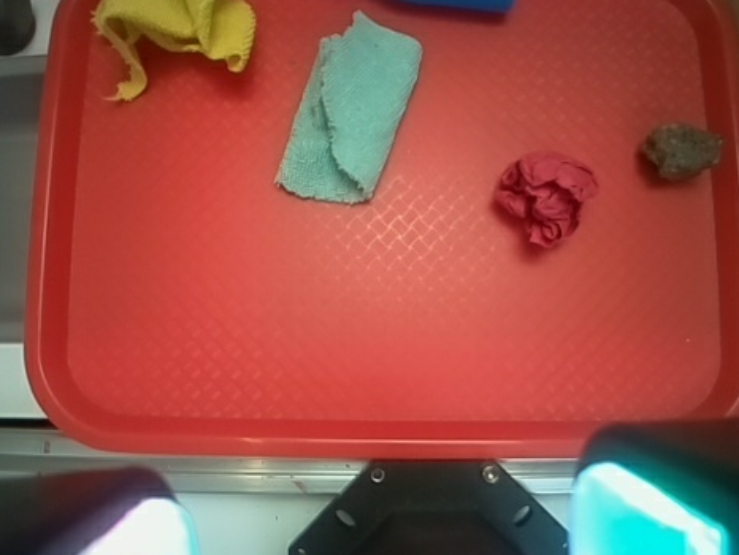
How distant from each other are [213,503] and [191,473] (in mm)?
21

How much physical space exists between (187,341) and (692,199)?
30.5cm

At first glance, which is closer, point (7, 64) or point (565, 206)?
point (565, 206)

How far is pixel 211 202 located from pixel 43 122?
0.108m

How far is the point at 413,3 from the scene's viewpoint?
32.0cm

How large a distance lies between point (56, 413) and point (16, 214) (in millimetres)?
127

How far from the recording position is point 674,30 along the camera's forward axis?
318 mm

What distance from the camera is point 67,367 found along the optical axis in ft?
0.952

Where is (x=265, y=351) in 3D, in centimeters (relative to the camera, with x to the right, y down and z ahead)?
(-5.8, 4.1, 29.1)

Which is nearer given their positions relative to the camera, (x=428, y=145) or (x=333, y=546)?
(x=333, y=546)

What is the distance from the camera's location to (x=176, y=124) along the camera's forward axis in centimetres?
31.2

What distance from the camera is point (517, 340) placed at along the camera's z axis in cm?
29.0

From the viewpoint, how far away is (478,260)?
0.296 meters

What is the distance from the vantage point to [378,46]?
0.303 meters

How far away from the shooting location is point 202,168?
1.008 feet

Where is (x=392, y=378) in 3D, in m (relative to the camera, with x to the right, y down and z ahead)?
(0.012, 0.056, 0.288)

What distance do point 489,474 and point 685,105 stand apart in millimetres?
251

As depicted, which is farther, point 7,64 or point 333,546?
point 7,64

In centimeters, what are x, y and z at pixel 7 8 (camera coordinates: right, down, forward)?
(-21.8, -16.3, 30.8)

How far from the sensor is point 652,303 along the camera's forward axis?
292 millimetres

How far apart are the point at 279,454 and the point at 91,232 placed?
16.7 centimetres
